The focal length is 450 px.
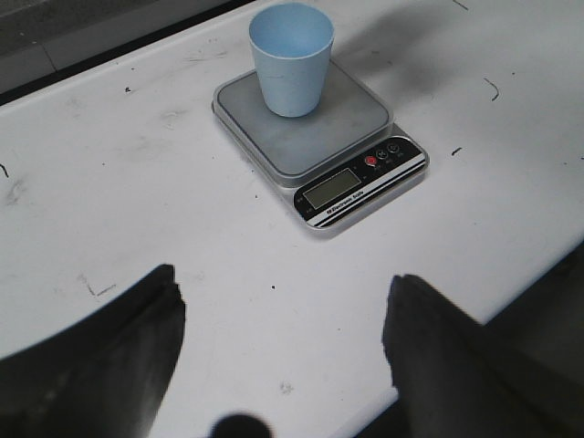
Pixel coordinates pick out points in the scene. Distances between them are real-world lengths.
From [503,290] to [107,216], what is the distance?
1.194ft

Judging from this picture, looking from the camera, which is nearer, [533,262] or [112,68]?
[533,262]

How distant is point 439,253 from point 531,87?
0.258m

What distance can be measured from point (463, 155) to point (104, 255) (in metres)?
0.365

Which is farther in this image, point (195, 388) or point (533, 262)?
point (533, 262)

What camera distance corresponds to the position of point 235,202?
436 millimetres

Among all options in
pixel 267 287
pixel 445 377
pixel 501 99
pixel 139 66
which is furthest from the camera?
pixel 139 66

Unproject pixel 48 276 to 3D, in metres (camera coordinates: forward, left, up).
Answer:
(0.395, 0.213, -0.068)

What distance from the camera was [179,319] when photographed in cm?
11.1

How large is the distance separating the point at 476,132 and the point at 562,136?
89mm

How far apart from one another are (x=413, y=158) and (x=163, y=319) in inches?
14.77

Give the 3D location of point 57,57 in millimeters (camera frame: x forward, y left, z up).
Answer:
(520, 270, 162)

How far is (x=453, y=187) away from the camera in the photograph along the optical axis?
1.458 ft

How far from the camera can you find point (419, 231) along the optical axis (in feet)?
1.368

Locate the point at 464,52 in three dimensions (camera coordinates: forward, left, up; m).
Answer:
(0.557, -0.213, 0.181)

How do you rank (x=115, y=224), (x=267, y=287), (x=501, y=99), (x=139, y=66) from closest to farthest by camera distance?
(x=267, y=287)
(x=115, y=224)
(x=501, y=99)
(x=139, y=66)

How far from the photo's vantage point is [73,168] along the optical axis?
46.2 cm

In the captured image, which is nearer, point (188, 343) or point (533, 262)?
point (188, 343)

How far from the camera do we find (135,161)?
0.465 meters

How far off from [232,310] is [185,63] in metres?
0.322

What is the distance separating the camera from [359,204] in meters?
0.413

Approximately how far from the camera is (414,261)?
400 mm

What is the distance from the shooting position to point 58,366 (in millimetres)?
69
